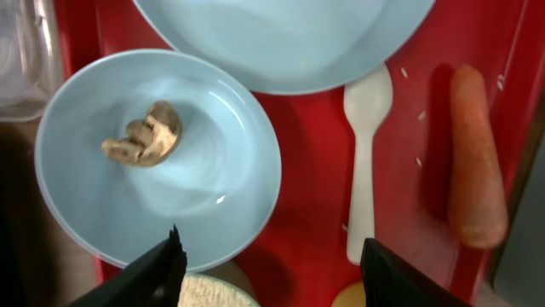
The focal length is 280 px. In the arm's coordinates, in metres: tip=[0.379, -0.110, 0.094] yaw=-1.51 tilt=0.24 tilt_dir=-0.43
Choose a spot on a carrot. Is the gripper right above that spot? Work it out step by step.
Carrot: at (478, 208)
Spot straight below the gripper: (256, 177)
Offset right in the picture ≈ 0.154 m
Offset up in the picture ≈ -0.025 m
Picture right, in the arm's axes = (cos(yaw), sin(yaw)) = (cos(-1.51), sin(-1.51)) = (0.061, -0.998)
Picture up, in the arm's axes = (-sin(yaw), cos(yaw)) = (0.998, 0.061)
Move = offset right * picture right + offset up * picture up = 0.154 * (0.061, -0.998) + (-0.025) * (0.998, 0.061) = (-0.016, -0.155) m
Target = tip + move = (0.379, -0.110) + (-0.016, -0.155) = (0.363, -0.265) m
Length of the move = sqrt((-0.016)^2 + (-0.155)^2) = 0.156 m
Lined up (within 0.02 m)? 0.156 >= 0.02, so no
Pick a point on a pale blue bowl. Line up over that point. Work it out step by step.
Pale blue bowl: at (207, 192)
Spot straight below the gripper: (256, 177)
Offset right in the picture ≈ -0.033 m
Offset up in the picture ≈ -0.017 m
Picture right, in the arm's axes = (cos(yaw), sin(yaw)) = (cos(-1.51), sin(-1.51)) = (0.061, -0.998)
Picture up, in the arm's axes = (-sin(yaw), cos(yaw)) = (0.998, 0.061)
Move = offset right * picture right + offset up * picture up = -0.033 * (0.061, -0.998) + (-0.017) * (0.998, 0.061) = (-0.019, 0.032) m
Target = tip + move = (0.379, -0.110) + (-0.019, 0.032) = (0.360, -0.078) m
Length of the move = sqrt((-0.019)^2 + 0.032^2) = 0.037 m
Already lined up (within 0.02 m)? 0.037 >= 0.02, so no
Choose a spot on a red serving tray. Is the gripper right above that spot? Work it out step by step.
Red serving tray: at (485, 33)
Spot straight below the gripper: (256, 177)
Offset right in the picture ≈ 0.157 m
Offset up in the picture ≈ 0.092 m
Picture right, in the arm's axes = (cos(yaw), sin(yaw)) = (cos(-1.51), sin(-1.51)) = (0.061, -0.998)
Picture up, in the arm's axes = (-sin(yaw), cos(yaw)) = (0.998, 0.061)
Move = offset right * picture right + offset up * picture up = 0.157 * (0.061, -0.998) + 0.092 * (0.998, 0.061) = (0.101, -0.151) m
Target = tip + move = (0.379, -0.110) + (0.101, -0.151) = (0.480, -0.261) m
Length of the move = sqrt(0.101^2 + (-0.151)^2) = 0.182 m
Lined up (within 0.02 m)? 0.182 >= 0.02, so no
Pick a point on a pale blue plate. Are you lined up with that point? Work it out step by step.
Pale blue plate: at (294, 46)
Spot straight below the gripper: (256, 177)
Offset right in the picture ≈ 0.024 m
Offset up in the picture ≈ 0.079 m
Picture right, in the arm's axes = (cos(yaw), sin(yaw)) = (cos(-1.51), sin(-1.51)) = (0.061, -0.998)
Picture up, in the arm's axes = (-sin(yaw), cos(yaw)) = (0.998, 0.061)
Move = offset right * picture right + offset up * picture up = 0.024 * (0.061, -0.998) + 0.079 * (0.998, 0.061) = (0.080, -0.019) m
Target = tip + move = (0.379, -0.110) + (0.080, -0.019) = (0.459, -0.129) m
Length of the move = sqrt(0.080^2 + (-0.019)^2) = 0.082 m
Lined up (within 0.02 m)? 0.082 >= 0.02, so no
